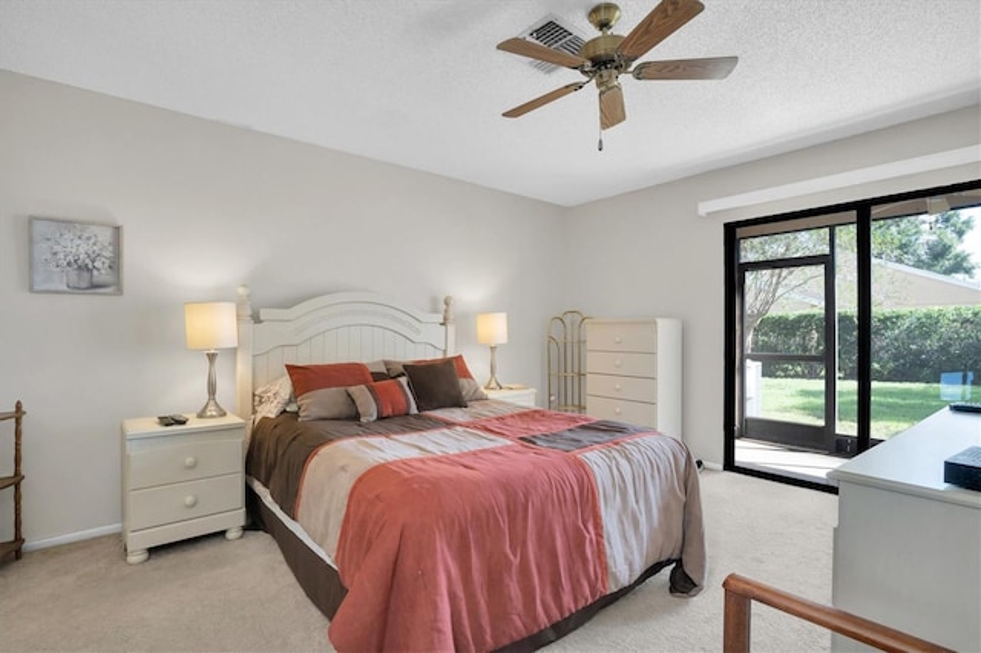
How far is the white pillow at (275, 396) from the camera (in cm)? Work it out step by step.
Edges: (253, 406), (292, 392)
Real span ≈ 26.6 cm
Span in pixels = √((292 − 253)² + (406 − 392)²) = 41 px
Focal length ≈ 480 px
Depth = focal length × real span ÷ span in pixels = 480 × 26.6 ÷ 41 = 311.4 cm
